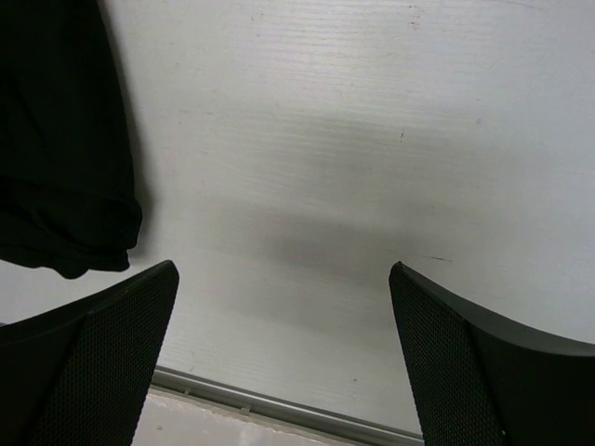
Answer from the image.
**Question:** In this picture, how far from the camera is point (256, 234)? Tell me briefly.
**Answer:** From where the picture was taken, point (256, 234) is about 0.238 m away.

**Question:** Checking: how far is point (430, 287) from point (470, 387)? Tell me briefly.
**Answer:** Measured point to point, point (430, 287) and point (470, 387) are 0.036 m apart.

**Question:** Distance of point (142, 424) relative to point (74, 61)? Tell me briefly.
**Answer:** The actual distance between point (74, 61) and point (142, 424) is close to 0.326 m.

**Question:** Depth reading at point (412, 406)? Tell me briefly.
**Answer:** Looking through the camera, point (412, 406) is about 0.272 m away.

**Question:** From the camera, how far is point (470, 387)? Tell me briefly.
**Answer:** The z-distance from the camera to point (470, 387) is 0.080 m.

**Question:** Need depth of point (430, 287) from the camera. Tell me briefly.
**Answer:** Measured from the camera, point (430, 287) is 0.112 m away.

